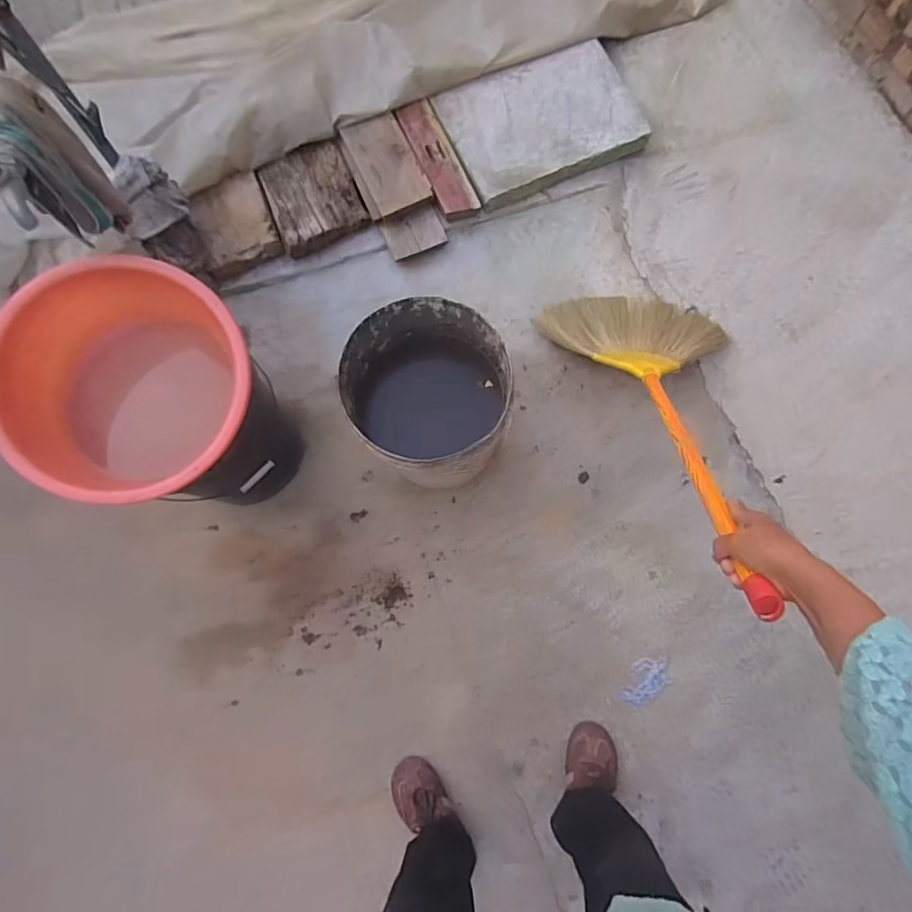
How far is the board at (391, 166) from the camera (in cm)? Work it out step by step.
Endpoints: (365, 120), (404, 210)
Actual size ≈ 22.4 cm
Size in pixels = √((404 - 365)² + (210 - 120)²) = 98 px
Focal length ≈ 530 px
Distance from the camera = focal length · actual size / size in pixels = 530 · 22.4 / 98 = 121.1 cm
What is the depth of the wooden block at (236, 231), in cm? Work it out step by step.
Endpoints: (218, 183), (256, 265)
Actual size ≈ 20.6 cm
Size in pixels = √((256 - 218)² + (265 - 183)²) = 90 px
Distance from the camera = focal length · actual size / size in pixels = 530 · 20.6 / 90 = 121.3 cm
